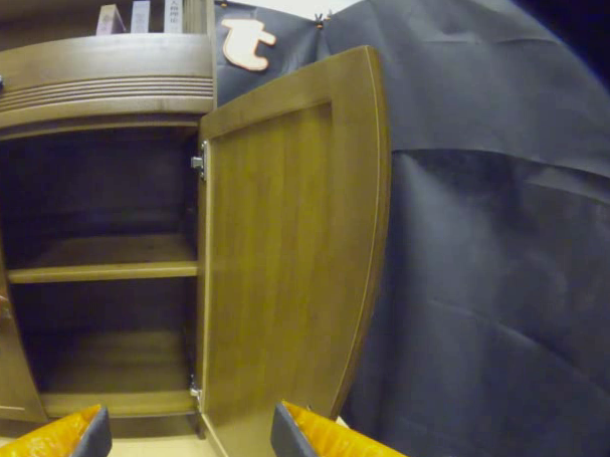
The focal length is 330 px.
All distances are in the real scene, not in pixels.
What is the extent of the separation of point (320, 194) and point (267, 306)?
0.123 meters

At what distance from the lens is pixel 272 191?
0.833 ft

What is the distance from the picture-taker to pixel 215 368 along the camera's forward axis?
0.378m

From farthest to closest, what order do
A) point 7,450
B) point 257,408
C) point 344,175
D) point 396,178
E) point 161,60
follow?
1. point 396,178
2. point 161,60
3. point 257,408
4. point 344,175
5. point 7,450

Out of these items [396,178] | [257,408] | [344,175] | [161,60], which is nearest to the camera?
[344,175]

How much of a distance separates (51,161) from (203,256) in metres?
0.437

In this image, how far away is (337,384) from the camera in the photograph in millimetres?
181

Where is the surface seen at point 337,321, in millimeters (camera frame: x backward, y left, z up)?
(-190, -22, -63)

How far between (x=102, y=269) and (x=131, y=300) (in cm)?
34.7

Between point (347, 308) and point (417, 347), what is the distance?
2.528 ft

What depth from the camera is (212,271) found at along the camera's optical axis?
0.378 m

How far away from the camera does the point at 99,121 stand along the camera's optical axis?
30.9cm

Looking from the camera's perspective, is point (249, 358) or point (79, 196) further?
point (79, 196)

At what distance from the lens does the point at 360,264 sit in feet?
0.580

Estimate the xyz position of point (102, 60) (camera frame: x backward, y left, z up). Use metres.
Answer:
(-0.298, 0.219, 0.262)

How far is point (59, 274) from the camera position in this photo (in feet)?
0.993

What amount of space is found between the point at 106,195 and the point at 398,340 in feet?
2.905

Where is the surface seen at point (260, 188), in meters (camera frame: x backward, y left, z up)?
(-0.270, 0.036, 0.039)

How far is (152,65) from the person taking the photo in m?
0.332

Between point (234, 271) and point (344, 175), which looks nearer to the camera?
point (344, 175)

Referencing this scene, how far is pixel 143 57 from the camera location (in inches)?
12.80

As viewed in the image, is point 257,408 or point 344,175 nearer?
point 344,175

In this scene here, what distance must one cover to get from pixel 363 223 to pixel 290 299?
96 millimetres
